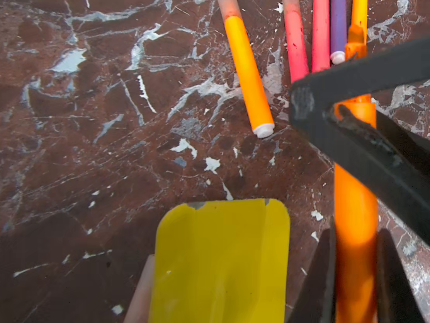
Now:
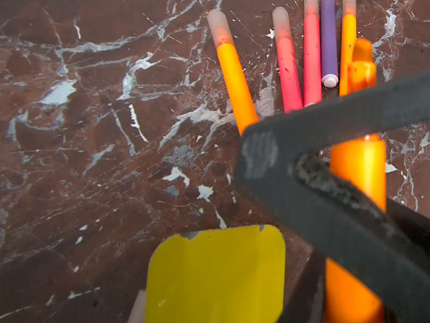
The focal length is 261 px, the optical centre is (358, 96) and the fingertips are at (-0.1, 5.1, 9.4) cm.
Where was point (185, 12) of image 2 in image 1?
out of view
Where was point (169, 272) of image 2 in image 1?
[177, 241]
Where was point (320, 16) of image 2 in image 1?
out of view
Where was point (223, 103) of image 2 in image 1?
[230, 77]
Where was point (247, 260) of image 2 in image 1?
[253, 231]
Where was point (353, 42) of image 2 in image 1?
[363, 19]
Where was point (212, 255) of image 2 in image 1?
[219, 226]
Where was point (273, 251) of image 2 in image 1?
[278, 224]
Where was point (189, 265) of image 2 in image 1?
[196, 235]
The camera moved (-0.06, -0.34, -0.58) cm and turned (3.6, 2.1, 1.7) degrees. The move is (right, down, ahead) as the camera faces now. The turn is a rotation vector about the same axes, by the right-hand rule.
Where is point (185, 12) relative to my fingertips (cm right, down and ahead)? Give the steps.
Match in image 1: out of view, so can't triangulate
Depth: about 24.2 cm
Right of the camera: about -16.0 cm
Down from the camera: about -7.3 cm
From the fingertips = (right, down, depth) - fingertips = (-16.0, -7.3, 24.2) - (-0.1, 5.1, 9.4) = (-15.9, -12.4, 14.8) cm
Would the fingertips close on that exact spot? no
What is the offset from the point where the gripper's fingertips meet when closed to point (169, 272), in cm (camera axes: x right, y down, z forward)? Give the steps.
Match in image 1: (177, 241)
Lens distortion: small
Corrected for the turn = (177, 241) rotated by (-3.6, -2.1, -1.7) degrees = (160, 274)
Shift in x = 160 - 169 = -9 px, too small to triangulate
Depth: about 14.5 cm
Right of the camera: about -10.5 cm
Down from the camera: about 9.1 cm
From the fingertips = (right, down, depth) - fingertips = (-10.5, 9.1, 14.5) - (-0.1, 5.1, 9.4) = (-10.4, 4.0, 5.1) cm
Would the fingertips close on that exact spot? no
